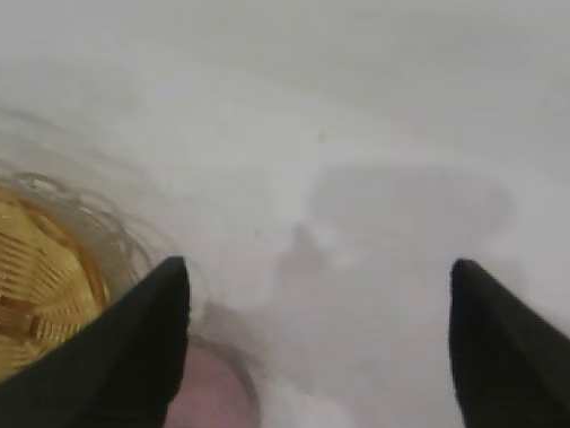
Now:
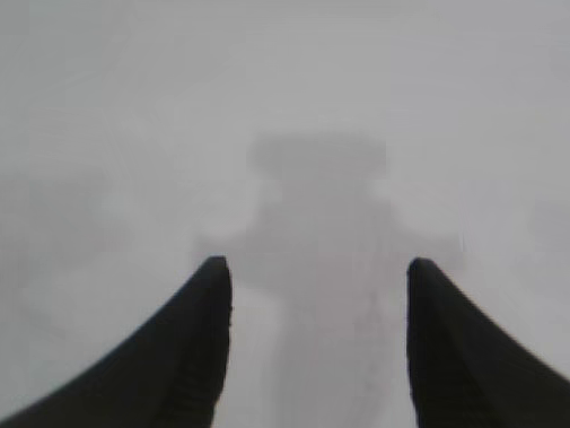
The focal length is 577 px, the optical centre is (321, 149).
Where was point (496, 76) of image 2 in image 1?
out of view
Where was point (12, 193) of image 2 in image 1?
[254, 267]
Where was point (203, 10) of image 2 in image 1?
out of view
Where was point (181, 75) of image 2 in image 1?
[521, 147]
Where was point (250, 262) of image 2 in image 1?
out of view
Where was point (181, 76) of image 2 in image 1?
[521, 149]
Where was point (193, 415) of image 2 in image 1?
on the gripper
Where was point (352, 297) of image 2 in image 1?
out of view
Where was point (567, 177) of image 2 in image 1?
out of view
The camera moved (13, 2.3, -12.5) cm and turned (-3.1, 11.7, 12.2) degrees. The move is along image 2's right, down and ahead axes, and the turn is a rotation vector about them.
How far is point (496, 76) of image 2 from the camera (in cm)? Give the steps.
Match in image 1: out of view, so can't triangulate
Depth ≈ 40.7 cm
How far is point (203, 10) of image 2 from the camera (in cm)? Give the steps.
Match in image 1: out of view, so can't triangulate
Depth ≈ 40.9 cm
